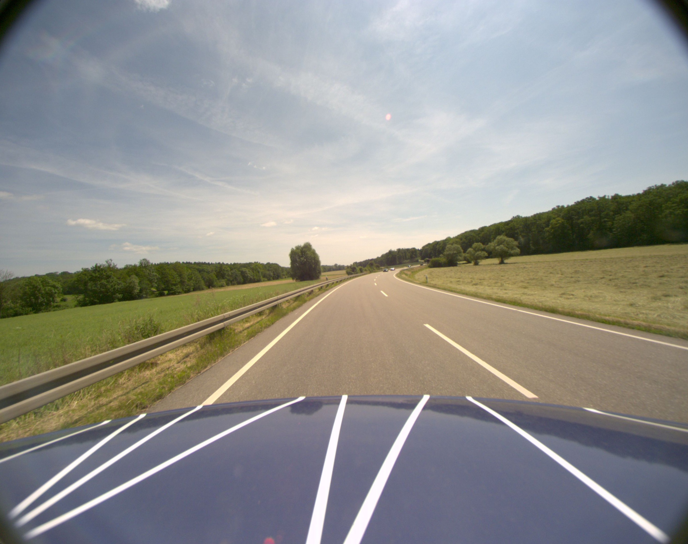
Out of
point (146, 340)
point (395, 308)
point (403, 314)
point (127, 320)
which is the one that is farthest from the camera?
point (127, 320)

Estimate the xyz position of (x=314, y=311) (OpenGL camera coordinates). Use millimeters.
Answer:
(-1353, -1589, -10554)

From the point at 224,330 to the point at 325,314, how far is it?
14.9 feet

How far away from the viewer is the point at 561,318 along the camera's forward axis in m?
7.63

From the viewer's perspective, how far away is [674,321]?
8.80 meters

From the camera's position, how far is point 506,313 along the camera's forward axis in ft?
28.6

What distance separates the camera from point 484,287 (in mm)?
25223

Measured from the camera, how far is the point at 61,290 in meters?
71.5

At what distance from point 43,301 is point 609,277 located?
117425 millimetres

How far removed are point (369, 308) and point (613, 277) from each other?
30321mm

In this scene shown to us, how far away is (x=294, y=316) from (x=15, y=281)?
324ft

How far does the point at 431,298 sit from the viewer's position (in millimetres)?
13843

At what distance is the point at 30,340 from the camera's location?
12503mm

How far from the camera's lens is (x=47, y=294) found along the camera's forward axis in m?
67.7

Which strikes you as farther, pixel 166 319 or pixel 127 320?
pixel 127 320

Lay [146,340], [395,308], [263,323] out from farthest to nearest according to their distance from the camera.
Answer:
1. [395,308]
2. [263,323]
3. [146,340]

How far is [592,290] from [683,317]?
933 centimetres

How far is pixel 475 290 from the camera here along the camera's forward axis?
23280 mm

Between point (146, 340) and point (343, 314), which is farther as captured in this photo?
point (343, 314)

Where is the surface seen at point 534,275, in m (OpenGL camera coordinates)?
(27.56, -0.16, -35.28)

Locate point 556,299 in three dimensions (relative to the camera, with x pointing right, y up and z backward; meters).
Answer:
(13.68, -1.62, -15.67)

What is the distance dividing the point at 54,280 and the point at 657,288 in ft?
388

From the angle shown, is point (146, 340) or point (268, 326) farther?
point (268, 326)
